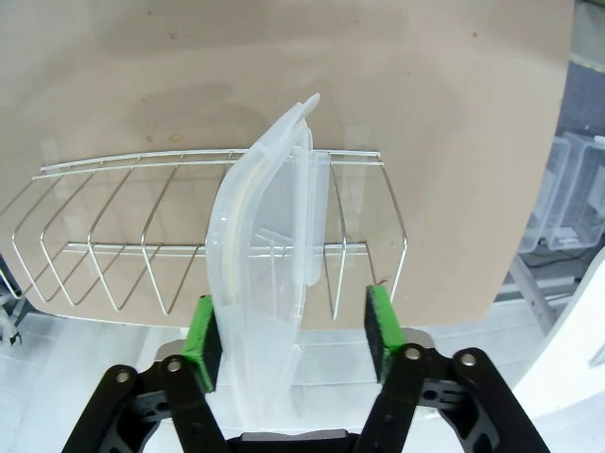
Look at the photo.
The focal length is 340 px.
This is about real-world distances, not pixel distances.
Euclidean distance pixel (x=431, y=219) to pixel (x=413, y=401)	23.1 centimeters
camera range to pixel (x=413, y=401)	7.8 centimeters
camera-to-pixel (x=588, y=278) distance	35.6 centimeters
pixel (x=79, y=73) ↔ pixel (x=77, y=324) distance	178.9 centimeters
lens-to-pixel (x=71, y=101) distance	21.8 centimeters
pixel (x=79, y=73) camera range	20.6 centimeters
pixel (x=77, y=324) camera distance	153.2 centimeters
